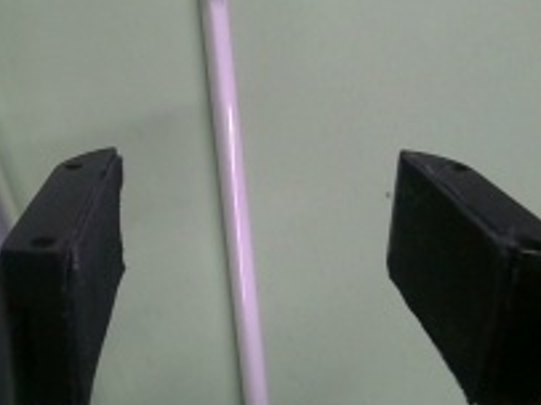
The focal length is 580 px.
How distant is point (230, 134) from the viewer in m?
0.170

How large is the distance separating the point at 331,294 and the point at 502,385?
0.090 m

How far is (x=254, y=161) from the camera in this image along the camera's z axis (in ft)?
0.565

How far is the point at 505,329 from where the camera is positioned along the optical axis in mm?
79

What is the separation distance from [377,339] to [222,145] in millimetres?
72

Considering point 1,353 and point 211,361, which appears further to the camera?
point 211,361

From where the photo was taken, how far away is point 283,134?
0.180 m

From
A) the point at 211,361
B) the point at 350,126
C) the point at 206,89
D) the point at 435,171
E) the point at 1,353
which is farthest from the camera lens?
the point at 350,126

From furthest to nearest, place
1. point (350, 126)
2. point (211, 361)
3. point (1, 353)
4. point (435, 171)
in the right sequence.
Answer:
point (350, 126) > point (211, 361) > point (435, 171) > point (1, 353)

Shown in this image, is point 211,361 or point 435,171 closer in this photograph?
point 435,171

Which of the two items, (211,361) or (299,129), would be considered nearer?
(211,361)

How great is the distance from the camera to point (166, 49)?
0.554 ft

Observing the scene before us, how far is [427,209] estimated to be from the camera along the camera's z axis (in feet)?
0.312

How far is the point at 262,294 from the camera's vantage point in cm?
16.0

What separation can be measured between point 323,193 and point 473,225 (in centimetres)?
9.8

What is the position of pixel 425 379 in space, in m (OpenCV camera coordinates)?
(0.045, 0.052, 0.178)

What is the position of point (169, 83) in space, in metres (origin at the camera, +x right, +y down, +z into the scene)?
(-0.030, -0.035, 0.166)

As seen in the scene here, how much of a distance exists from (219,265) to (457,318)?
8.0 centimetres

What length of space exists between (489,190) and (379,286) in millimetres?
93

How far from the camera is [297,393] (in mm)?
157

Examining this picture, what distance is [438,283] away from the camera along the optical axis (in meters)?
0.093

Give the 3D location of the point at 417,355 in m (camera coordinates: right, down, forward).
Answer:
(0.043, 0.046, 0.180)
